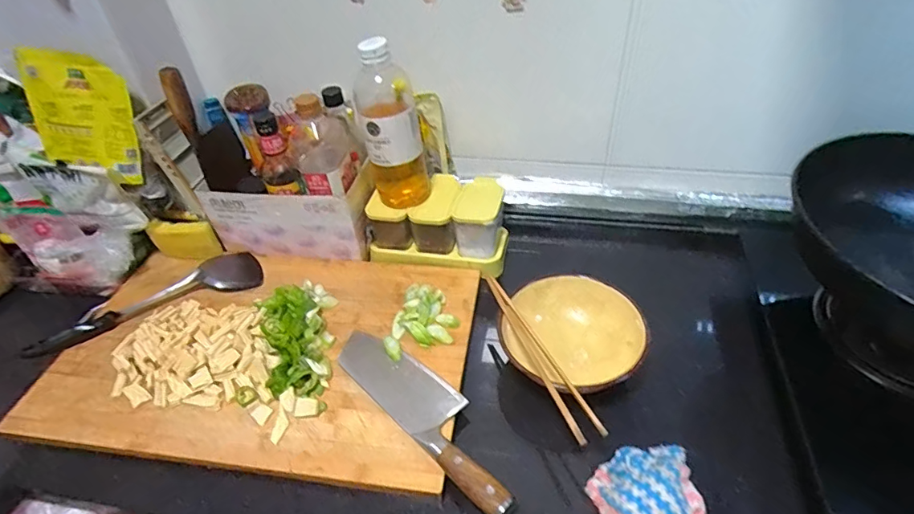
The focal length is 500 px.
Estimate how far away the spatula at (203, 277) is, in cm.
75.8
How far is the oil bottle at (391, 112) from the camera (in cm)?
72.8
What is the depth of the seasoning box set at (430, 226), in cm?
78.3
